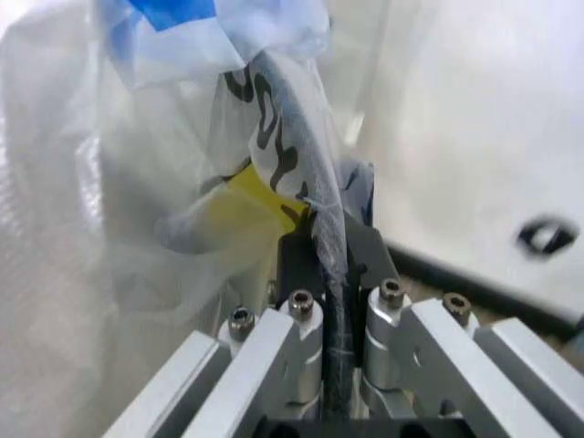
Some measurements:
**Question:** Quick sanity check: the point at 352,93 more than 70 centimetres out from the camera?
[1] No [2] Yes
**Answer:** 1

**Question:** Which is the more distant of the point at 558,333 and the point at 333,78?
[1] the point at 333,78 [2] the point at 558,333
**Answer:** 2

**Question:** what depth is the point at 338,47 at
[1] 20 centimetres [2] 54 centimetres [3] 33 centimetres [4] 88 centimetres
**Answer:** 3

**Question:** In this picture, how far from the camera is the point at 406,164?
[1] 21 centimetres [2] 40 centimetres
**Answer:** 2

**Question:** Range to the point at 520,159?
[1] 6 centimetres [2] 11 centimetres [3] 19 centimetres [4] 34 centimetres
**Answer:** 4

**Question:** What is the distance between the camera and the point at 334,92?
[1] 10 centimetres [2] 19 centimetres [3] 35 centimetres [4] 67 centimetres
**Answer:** 3

